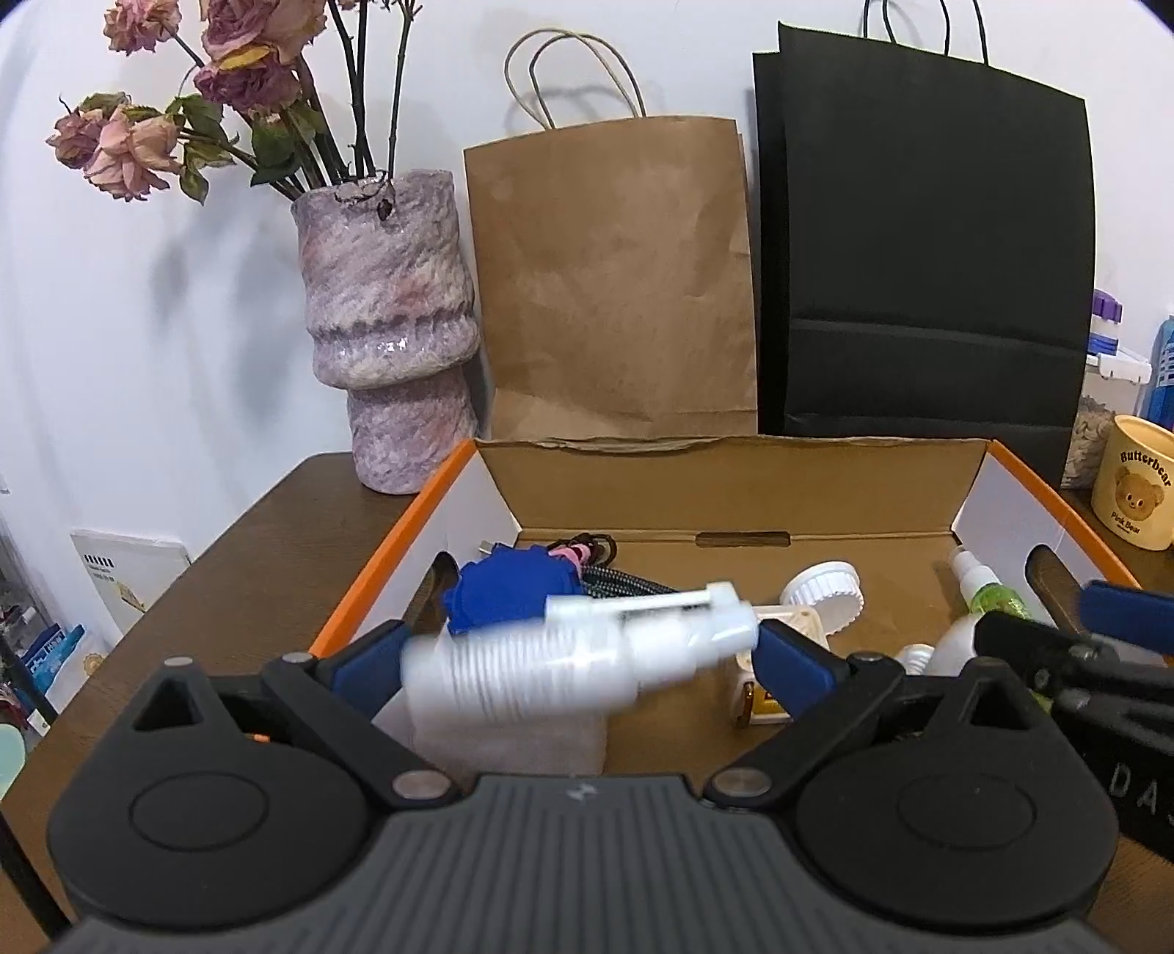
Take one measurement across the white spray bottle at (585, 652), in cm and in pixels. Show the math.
Real size ≈ 3.0 cm
Edge pixels: (579, 597), (593, 713)
Size in the image = sqrt((593 - 579)^2 + (713 - 597)^2) = 117 px
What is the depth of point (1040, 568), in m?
0.212
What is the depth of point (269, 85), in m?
0.213
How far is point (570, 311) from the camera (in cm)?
38.2
